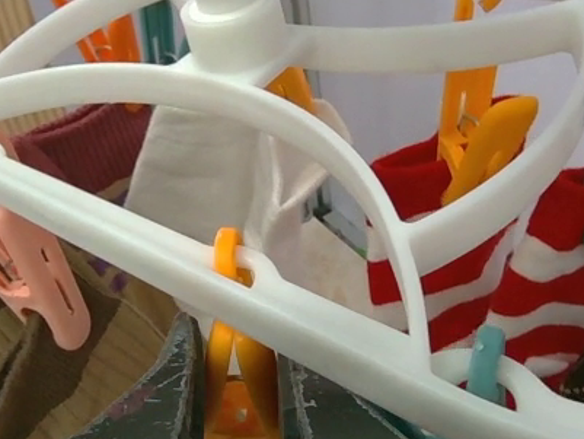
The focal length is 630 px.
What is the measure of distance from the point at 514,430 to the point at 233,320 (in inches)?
1.78

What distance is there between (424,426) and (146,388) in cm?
4.2

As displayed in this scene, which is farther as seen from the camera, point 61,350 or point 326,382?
point 61,350

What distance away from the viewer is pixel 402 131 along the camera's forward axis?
640 millimetres

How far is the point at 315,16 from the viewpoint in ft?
2.222

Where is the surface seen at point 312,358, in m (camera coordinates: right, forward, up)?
(0.003, 0.098, -0.022)

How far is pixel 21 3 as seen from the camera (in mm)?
364

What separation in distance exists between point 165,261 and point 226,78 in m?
0.045

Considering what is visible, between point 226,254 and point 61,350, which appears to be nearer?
point 226,254

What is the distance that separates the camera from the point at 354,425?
3.29 inches

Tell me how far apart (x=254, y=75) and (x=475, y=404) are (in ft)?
0.265

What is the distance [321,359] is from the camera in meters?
0.097

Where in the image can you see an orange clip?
(241, 390)

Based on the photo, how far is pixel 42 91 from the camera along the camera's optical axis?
14.4 cm

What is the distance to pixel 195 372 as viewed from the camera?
0.105 meters

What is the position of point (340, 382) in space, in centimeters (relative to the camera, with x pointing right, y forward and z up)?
(0.7, 9.7, -2.5)

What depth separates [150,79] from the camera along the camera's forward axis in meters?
0.136

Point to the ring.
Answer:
(408,339)
